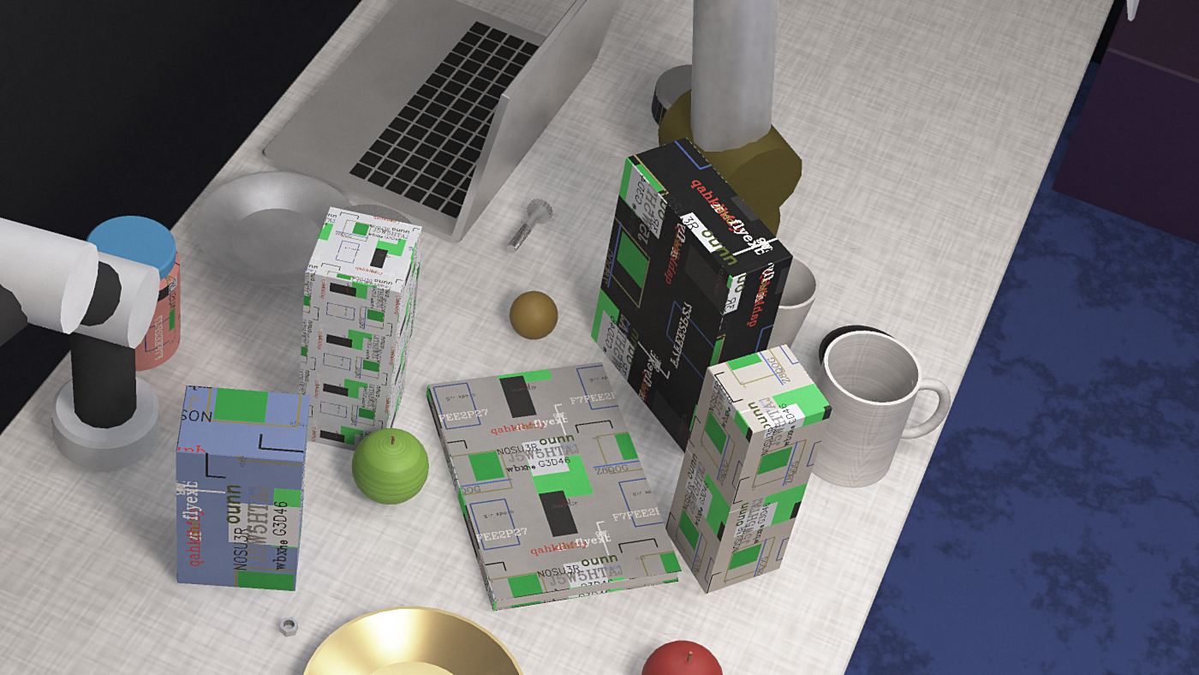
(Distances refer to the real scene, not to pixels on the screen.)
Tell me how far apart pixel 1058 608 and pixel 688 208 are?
1457 mm

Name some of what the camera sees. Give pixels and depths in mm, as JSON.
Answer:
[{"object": "plate", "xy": [265, 225], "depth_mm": 1949}, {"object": "bolt", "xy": [536, 216], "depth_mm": 1987}]

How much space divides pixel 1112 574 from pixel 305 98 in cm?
149.9

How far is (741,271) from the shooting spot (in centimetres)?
168.7

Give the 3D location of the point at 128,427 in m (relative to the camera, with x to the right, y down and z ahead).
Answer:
(-0.377, 0.072, 1.731)

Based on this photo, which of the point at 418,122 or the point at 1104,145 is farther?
the point at 1104,145

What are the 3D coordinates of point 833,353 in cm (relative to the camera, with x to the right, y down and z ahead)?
(19.7, 1.3, 181.3)

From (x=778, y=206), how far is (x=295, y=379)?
467 mm

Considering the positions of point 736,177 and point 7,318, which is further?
point 736,177

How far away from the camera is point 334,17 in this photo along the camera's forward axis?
9.499 ft

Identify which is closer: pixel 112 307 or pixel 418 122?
pixel 112 307

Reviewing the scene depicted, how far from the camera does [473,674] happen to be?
1649 mm

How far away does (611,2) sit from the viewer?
2069 millimetres

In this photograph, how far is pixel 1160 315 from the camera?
3411 millimetres

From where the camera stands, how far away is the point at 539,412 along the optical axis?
1.828m

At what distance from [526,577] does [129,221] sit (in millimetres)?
439

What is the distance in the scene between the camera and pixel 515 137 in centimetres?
195.3

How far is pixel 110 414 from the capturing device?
1716 millimetres
